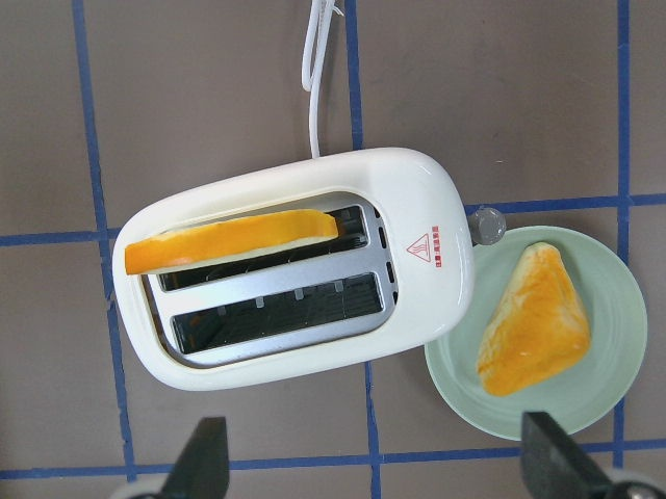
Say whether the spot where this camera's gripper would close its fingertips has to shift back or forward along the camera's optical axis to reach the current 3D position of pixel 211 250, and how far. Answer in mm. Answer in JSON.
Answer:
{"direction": "forward", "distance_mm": 59}

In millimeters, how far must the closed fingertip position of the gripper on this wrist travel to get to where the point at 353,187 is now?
154

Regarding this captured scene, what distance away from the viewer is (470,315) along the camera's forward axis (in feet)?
1.487

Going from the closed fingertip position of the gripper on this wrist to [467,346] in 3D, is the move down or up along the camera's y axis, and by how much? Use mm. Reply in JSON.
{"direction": "down", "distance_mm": 35}

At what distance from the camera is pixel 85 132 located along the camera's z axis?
442 mm

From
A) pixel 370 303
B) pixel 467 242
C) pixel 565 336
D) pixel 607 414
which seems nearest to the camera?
pixel 467 242

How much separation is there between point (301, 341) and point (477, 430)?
0.262 m

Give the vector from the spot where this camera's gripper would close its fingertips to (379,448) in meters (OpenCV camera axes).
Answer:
(0.029, 0.140, 0.316)

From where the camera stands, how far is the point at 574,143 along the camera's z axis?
43.4 cm

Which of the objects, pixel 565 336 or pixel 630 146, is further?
pixel 630 146

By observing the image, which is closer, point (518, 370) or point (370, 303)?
point (370, 303)

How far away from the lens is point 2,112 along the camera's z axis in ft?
1.447

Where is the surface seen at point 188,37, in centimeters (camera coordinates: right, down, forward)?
(-13.4, -18.6, 42.8)

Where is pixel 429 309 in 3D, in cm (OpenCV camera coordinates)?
(5.5, 3.9, 29.4)

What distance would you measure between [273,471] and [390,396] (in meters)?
0.142

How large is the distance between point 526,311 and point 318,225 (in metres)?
0.247

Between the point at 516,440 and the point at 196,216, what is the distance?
1.182ft

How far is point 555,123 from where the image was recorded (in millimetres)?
432

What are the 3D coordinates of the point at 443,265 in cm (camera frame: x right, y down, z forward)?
(6.2, 1.2, 28.7)

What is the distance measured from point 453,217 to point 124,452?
1.361 ft

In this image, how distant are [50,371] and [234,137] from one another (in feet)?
0.975

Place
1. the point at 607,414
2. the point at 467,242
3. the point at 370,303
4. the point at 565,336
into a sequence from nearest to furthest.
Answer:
the point at 467,242 → the point at 370,303 → the point at 565,336 → the point at 607,414

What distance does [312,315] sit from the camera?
32.1cm

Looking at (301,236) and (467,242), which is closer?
(301,236)

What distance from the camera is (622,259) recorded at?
0.446 meters

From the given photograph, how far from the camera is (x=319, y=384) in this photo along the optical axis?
468 millimetres

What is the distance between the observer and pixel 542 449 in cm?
13.0
